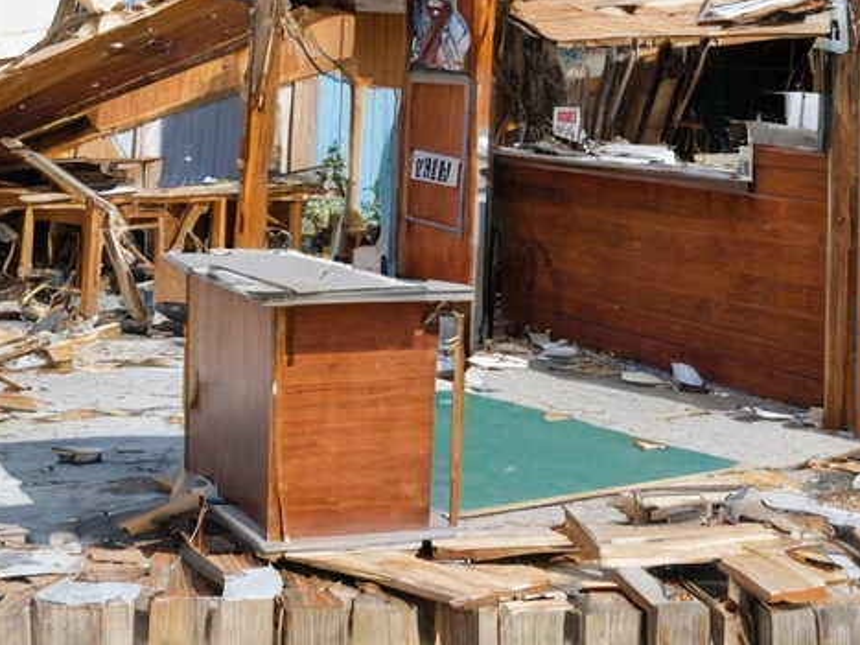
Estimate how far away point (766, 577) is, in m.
5.660
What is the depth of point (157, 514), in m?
6.254
